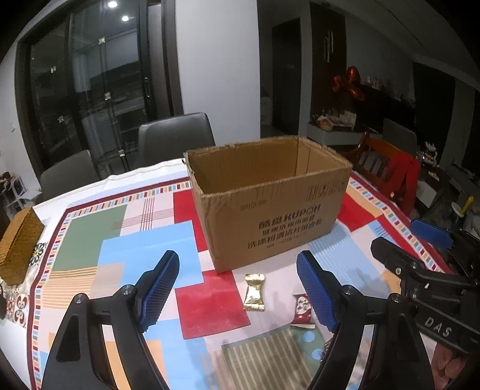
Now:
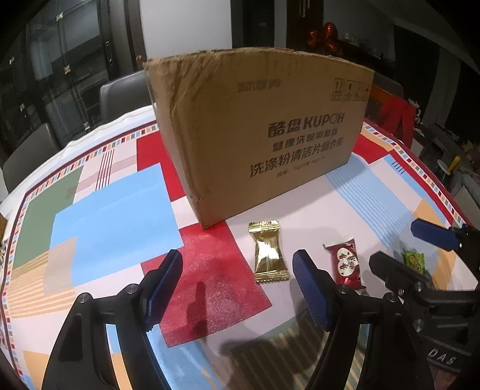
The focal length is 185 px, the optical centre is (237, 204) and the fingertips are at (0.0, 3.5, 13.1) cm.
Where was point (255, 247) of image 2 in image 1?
[246, 288]
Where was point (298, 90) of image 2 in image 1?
[279, 202]
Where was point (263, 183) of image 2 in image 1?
[257, 251]
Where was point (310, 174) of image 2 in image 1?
[294, 244]
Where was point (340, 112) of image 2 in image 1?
[316, 205]
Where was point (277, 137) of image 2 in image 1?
[265, 228]
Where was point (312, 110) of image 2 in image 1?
[290, 210]
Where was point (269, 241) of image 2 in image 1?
[256, 286]
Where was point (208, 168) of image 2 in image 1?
[223, 245]
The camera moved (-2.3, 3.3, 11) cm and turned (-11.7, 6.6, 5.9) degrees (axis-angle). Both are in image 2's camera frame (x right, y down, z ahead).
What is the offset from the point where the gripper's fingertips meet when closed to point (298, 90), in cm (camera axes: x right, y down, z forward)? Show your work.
Same point in image 1: (279, 202)
Lens distortion: too large to triangulate
Estimated depth ≈ 11.3 cm
Right of the camera ≈ 4.5 cm
Down from the camera ≈ -8.4 cm
Offset = (right, down, depth) - fingertips = (4.5, -8.4, 11.3) - (0.0, 3.5, 13.1) = (4.5, -11.9, -1.8) cm
Would the fingertips close on that exact spot? no
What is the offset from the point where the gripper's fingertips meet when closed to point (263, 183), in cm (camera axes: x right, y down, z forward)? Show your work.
Same point in image 1: (257, 251)
Lens distortion: too large to triangulate
Estimated depth ≈ 17.2 cm
Right of the camera = (x - centre x) * depth / focal length = (263 - 237) * 17.2 / 185 = 2.4 cm
Down from the camera = (y - centre y) * depth / focal length = (183 - 204) * 17.2 / 185 = -2.0 cm
Offset = (right, down, depth) - fingertips = (2.4, -2.0, 17.2) - (0.0, 3.5, 13.1) = (2.4, -5.5, 4.1) cm
Would the fingertips close on that exact spot? no
